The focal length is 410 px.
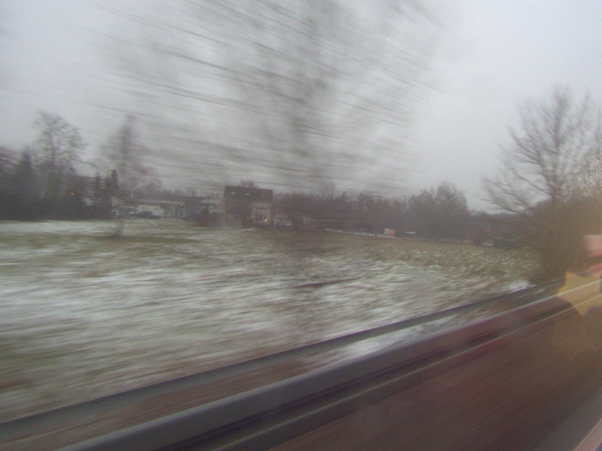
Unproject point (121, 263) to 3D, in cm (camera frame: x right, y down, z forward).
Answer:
(-1022, 210, 2357)

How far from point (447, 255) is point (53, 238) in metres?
40.9

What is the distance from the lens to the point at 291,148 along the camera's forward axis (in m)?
7.67

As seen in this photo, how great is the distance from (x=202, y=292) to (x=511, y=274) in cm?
2460

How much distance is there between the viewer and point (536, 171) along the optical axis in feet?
58.6

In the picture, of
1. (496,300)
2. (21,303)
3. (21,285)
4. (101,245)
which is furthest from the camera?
(101,245)

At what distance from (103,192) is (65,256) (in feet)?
69.8

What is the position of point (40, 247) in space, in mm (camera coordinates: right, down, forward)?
(-18057, 1447, 28762)

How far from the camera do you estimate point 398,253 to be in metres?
47.1

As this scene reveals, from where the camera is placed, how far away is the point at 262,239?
6448 millimetres

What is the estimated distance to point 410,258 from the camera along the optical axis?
40.6m

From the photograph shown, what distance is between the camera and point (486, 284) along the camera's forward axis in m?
24.4

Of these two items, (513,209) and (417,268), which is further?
(417,268)

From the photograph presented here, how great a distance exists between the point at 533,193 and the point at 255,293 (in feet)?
46.7

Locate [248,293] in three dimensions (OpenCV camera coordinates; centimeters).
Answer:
(-225, 280, 1774)

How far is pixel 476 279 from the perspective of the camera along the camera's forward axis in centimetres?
2592

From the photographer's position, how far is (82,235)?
4090 centimetres

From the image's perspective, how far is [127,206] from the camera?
23.2ft

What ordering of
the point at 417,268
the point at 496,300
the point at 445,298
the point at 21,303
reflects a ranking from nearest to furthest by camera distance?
the point at 21,303
the point at 445,298
the point at 496,300
the point at 417,268

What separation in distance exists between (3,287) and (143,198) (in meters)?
15.2

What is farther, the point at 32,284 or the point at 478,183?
the point at 478,183

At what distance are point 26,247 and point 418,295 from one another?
2569 cm

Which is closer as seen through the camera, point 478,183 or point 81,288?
point 81,288
